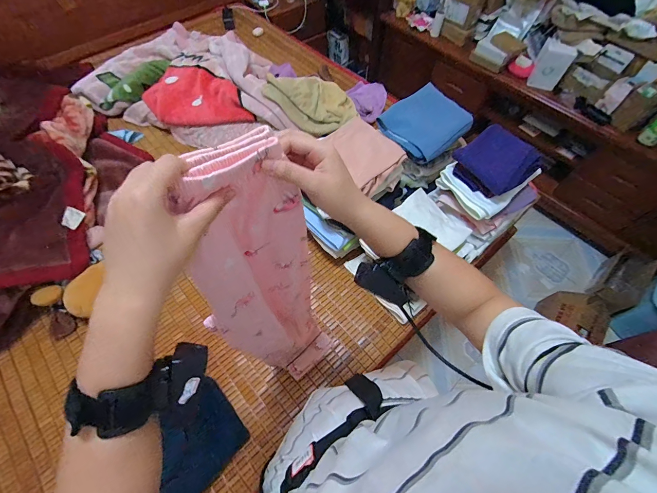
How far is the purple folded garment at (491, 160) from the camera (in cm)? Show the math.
Edge pixels: (477, 189), (531, 145)
Actual size ≈ 20.6 cm
Size in the image = √((531 − 477)² + (189 − 145)²) = 70 px
Focal length ≈ 310 px
Depth = focal length × actual size ÷ size in the image = 310 × 20.6 ÷ 70 = 91.2 cm
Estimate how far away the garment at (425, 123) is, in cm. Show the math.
Edge pixels: (401, 147), (453, 100)
Actual size ≈ 23.5 cm
Size in the image = √((453 − 401)² + (147 − 100)²) = 70 px
Depth = focal length × actual size ÷ size in the image = 310 × 23.5 ÷ 70 = 104.1 cm
